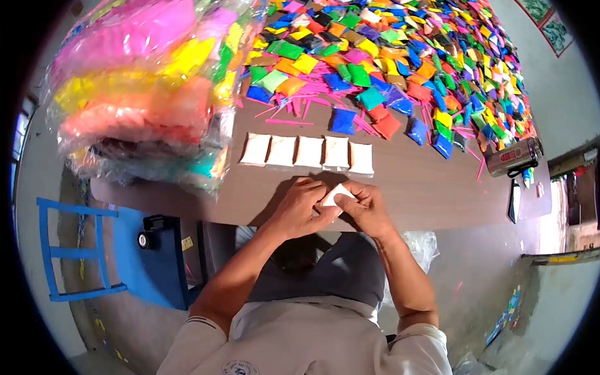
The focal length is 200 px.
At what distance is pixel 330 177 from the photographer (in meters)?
0.395

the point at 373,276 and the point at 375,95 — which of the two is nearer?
the point at 375,95

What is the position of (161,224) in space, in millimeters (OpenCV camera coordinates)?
(-481, 126, 545)

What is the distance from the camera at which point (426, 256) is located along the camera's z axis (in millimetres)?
706

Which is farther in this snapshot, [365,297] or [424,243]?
[424,243]

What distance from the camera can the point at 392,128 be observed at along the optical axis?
0.404 metres

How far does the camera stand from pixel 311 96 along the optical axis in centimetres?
42.8

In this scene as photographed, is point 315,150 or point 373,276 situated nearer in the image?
point 315,150

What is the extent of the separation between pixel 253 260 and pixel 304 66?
45.4 cm

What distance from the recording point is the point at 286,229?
0.320 metres

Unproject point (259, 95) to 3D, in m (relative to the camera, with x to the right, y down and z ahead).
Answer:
(-0.098, -0.215, 0.421)

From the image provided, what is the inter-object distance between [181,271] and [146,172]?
1.462ft

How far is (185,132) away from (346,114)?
334mm

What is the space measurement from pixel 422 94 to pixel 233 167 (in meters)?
0.526

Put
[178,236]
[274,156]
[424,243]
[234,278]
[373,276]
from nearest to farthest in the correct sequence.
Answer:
[234,278], [274,156], [373,276], [178,236], [424,243]

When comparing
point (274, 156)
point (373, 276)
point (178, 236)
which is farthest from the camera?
point (178, 236)

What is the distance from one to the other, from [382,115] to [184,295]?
32.32 inches

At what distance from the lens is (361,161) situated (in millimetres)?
395

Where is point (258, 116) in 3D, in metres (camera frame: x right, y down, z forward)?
(-0.095, -0.161, 0.422)

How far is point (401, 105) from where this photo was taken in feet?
1.396

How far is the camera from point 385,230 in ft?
0.986

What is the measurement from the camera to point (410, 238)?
740 millimetres

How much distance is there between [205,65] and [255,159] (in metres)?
0.230
